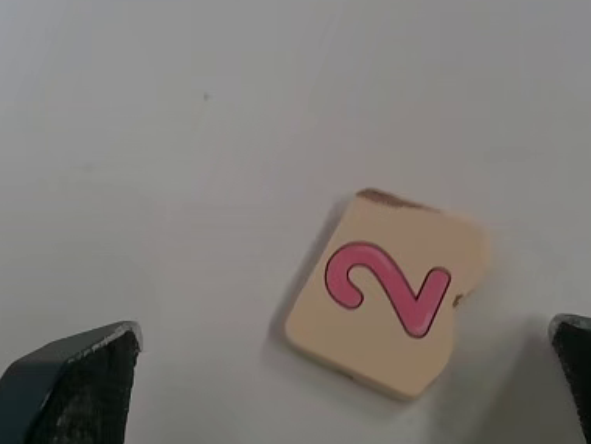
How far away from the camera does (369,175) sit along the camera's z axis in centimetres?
12.3

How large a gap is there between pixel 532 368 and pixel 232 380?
51 mm

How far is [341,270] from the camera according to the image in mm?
112

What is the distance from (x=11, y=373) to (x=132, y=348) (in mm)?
31

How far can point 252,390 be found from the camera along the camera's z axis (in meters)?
0.102

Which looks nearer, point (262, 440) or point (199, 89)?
point (262, 440)

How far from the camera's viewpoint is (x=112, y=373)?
0.289 ft

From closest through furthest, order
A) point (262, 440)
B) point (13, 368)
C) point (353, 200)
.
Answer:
point (13, 368), point (262, 440), point (353, 200)

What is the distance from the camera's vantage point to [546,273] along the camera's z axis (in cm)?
11.0

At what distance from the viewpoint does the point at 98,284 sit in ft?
0.377

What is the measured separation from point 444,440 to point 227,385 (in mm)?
37

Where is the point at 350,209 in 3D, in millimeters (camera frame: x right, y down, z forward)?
(11, -2, 118)

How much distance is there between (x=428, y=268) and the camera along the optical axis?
111 mm

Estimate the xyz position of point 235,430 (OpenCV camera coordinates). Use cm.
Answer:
(-1.0, 3.4, 9.9)

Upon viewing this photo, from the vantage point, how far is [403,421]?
98mm

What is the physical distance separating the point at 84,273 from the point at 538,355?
0.084m

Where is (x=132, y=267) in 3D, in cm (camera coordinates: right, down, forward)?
(-3.1, 0.9, 11.7)

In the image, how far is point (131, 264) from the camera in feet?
0.383

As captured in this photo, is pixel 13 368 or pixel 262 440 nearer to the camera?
pixel 13 368

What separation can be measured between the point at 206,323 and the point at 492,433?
0.171 ft

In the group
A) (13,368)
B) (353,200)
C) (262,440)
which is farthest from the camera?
(353,200)

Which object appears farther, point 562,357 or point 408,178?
point 408,178

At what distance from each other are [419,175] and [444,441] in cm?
5.1
